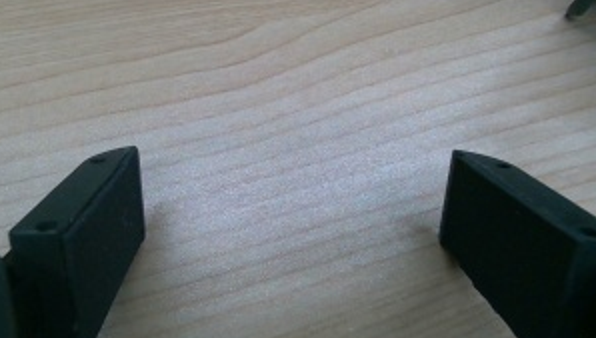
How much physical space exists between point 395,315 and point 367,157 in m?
0.04

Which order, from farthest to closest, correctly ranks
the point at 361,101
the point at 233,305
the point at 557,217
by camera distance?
the point at 361,101 > the point at 233,305 > the point at 557,217

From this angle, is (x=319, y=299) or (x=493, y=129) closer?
(x=319, y=299)

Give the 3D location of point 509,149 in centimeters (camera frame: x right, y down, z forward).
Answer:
(5.9, -0.6, 12.8)

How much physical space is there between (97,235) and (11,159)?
6.3 centimetres

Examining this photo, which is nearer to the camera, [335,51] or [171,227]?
[171,227]

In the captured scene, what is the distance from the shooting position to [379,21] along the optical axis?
14.4 cm

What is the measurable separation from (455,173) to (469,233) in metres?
0.01

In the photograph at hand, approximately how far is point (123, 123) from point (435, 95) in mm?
92

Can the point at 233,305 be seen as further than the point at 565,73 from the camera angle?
No

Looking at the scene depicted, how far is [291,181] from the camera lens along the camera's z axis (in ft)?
0.38

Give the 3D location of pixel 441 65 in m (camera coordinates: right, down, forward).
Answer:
(0.044, -0.032, 0.139)

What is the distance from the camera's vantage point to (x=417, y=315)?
0.345ft

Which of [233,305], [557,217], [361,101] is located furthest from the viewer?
[361,101]

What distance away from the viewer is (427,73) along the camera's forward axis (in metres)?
0.14

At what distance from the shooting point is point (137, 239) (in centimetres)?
9.7

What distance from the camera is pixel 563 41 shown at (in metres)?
0.15

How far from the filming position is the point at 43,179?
10.9cm

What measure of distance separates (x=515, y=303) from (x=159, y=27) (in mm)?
120

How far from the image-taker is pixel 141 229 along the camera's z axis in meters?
0.10

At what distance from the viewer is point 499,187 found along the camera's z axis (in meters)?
0.08

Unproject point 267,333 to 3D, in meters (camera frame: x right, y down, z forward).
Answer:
(-0.007, 0.037, 0.099)
